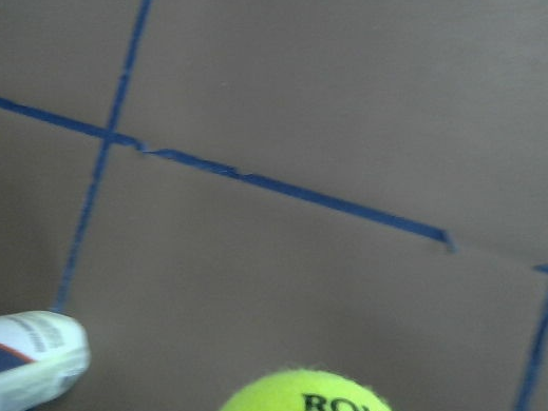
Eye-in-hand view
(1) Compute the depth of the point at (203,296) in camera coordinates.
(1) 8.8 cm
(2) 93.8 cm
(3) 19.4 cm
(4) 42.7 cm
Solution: (4) 42.7 cm
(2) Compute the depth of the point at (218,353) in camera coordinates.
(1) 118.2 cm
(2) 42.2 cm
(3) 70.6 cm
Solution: (2) 42.2 cm
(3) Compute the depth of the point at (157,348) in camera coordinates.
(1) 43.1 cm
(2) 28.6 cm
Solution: (1) 43.1 cm
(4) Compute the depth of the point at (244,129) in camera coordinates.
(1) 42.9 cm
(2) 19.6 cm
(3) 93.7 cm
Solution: (1) 42.9 cm
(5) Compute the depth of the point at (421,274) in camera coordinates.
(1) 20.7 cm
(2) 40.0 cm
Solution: (2) 40.0 cm
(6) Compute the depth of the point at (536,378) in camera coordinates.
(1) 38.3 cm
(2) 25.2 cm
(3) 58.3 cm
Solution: (1) 38.3 cm
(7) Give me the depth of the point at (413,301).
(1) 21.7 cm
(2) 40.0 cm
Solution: (2) 40.0 cm
